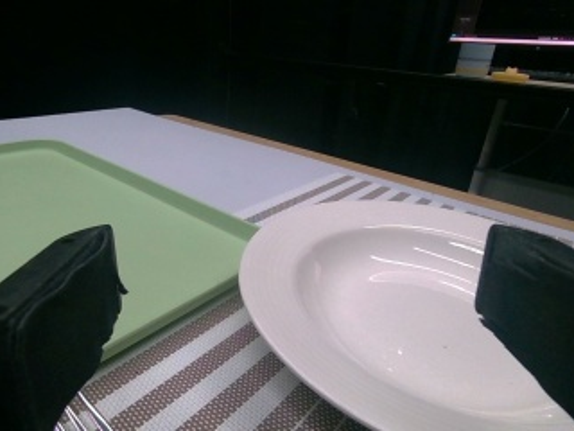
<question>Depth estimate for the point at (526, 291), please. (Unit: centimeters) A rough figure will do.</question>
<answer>8 centimeters</answer>
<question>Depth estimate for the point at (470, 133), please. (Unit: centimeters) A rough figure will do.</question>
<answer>160 centimeters</answer>
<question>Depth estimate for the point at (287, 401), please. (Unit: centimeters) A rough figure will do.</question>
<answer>17 centimeters</answer>
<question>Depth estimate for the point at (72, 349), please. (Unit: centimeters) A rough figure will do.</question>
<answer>7 centimeters</answer>
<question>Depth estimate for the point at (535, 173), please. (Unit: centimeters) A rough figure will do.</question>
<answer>146 centimeters</answer>
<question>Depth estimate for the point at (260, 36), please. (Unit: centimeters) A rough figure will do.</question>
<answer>148 centimeters</answer>
